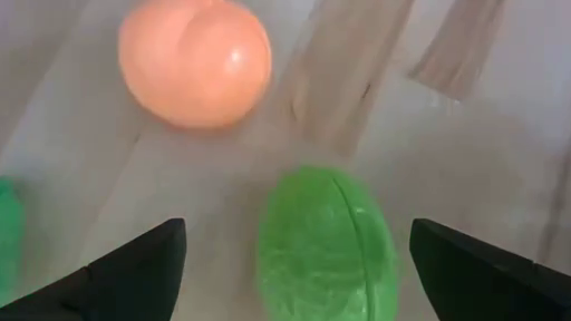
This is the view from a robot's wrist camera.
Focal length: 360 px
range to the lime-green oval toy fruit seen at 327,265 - 0.115 m
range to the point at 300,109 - 0.164 m
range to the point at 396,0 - 0.180 m
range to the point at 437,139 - 0.171 m
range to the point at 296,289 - 0.116 m
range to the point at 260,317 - 0.147 m
